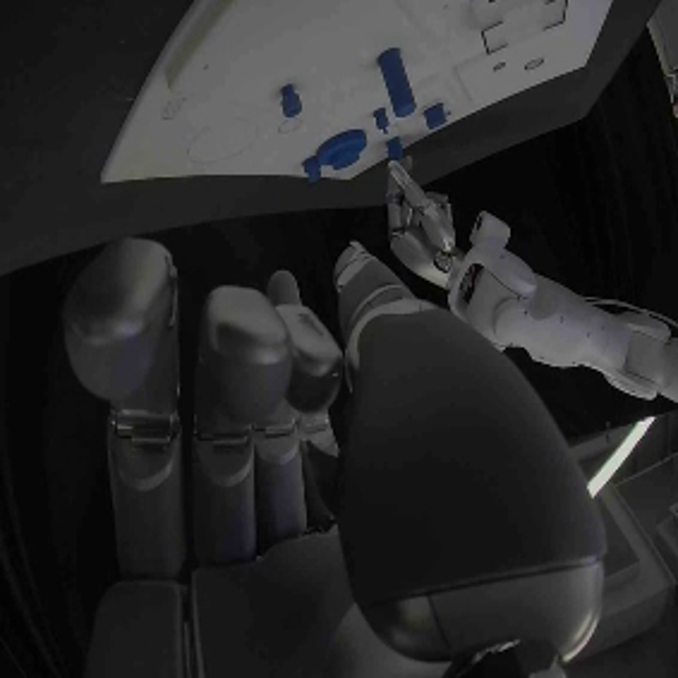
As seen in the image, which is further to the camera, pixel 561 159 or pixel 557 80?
pixel 561 159

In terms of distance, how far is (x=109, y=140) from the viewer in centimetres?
17.5

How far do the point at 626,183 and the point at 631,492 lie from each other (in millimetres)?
1931

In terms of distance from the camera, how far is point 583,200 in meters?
1.17

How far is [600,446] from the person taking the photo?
5.392ft

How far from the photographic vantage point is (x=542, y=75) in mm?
290

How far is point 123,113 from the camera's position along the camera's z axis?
0.16 metres

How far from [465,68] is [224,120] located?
0.22 metres

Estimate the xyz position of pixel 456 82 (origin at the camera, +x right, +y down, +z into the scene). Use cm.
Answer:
(11.9, -21.4, 28.0)

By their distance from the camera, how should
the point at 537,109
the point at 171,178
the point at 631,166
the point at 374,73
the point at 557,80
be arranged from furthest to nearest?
the point at 631,166
the point at 537,109
the point at 557,80
the point at 171,178
the point at 374,73

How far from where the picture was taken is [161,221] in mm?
348

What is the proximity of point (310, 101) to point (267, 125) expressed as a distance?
53 mm

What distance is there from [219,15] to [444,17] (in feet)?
0.52

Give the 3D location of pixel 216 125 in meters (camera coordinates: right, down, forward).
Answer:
(-0.095, -0.131, 0.218)

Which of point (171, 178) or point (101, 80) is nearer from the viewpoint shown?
point (101, 80)

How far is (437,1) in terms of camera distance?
159mm

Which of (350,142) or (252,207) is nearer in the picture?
(350,142)

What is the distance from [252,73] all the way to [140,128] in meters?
0.08

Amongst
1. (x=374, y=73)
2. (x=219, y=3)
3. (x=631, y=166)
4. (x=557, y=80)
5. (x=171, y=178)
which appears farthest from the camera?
(x=631, y=166)

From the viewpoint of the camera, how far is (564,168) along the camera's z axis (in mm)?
1175

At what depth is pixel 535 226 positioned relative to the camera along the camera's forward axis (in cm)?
100.3

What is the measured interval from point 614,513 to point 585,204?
5.897ft

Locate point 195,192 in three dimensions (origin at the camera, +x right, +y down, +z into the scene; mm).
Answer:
(-159, -129, 322)
